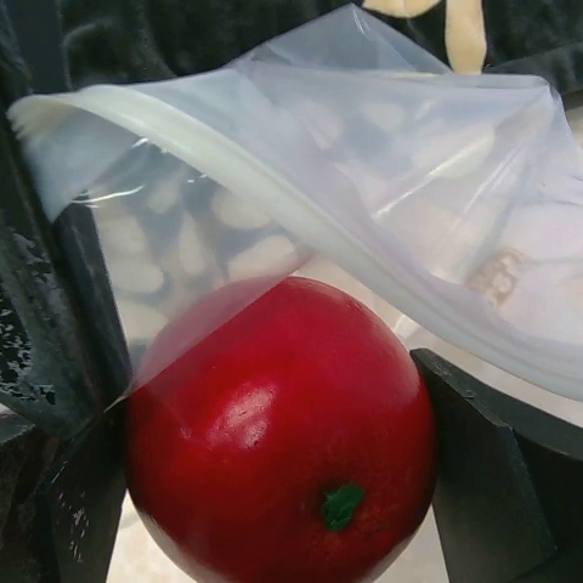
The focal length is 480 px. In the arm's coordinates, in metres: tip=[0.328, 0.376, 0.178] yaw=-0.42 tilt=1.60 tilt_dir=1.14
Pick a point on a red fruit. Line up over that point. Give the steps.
Red fruit: at (282, 442)
Spot straight below the gripper: (281, 360)
Gap right in the picture ~ 0.006 m
Gap up in the picture ~ -0.043 m
Picture right, in the arm's axes = (cos(yaw), sin(yaw)) = (cos(-0.42), sin(-0.42)) = (0.913, -0.408)
Picture up, in the arm's axes = (-sin(yaw), cos(yaw)) = (0.408, 0.913)
Move = gap right * picture right + gap up * picture up = 0.006 * (0.913, -0.408) + (-0.043) * (0.408, 0.913) = (-0.012, -0.042) m
Goal = tip + move = (0.328, 0.376) + (-0.012, -0.042) = (0.316, 0.334) m
Distance to move = sqrt((-0.012)**2 + (-0.042)**2) = 0.044 m
Lined up already (within 0.02 m)? 0.044 >= 0.02, so no
